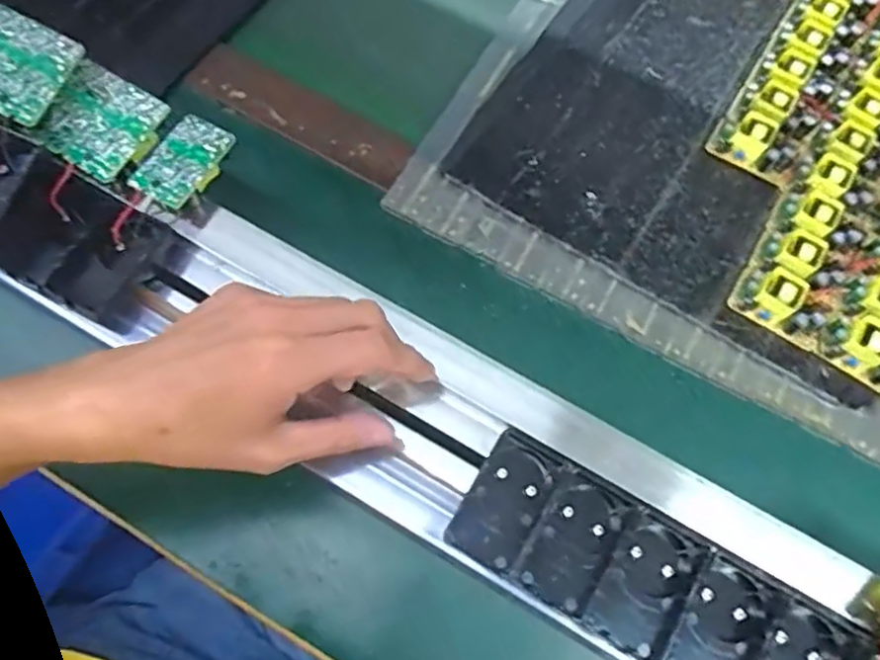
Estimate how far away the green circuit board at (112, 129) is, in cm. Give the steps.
Edge pixels: (58, 95), (149, 151)
Real span ≈ 6.7 cm
Span in pixels = √((149 - 58)² + (151 - 95)²) = 107 px
Focal length ≈ 680 px
Depth = focal length · real span / span in pixels = 680 · 6.7 / 107 = 42.6 cm
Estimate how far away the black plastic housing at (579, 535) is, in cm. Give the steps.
Edge pixels: (601, 485), (543, 601)
Real span ≈ 7.1 cm
Span in pixels = √((601 - 543)² + (601 - 485)²) = 130 px
Depth = focal length · real span / span in pixels = 680 · 7.1 / 130 = 37.1 cm
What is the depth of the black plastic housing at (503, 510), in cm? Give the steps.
Edge pixels: (538, 444), (473, 559)
Real span ≈ 7.4 cm
Span in pixels = √((538 - 473)² + (559 - 444)²) = 132 px
Depth = focal length · real span / span in pixels = 680 · 7.4 / 132 = 38.1 cm
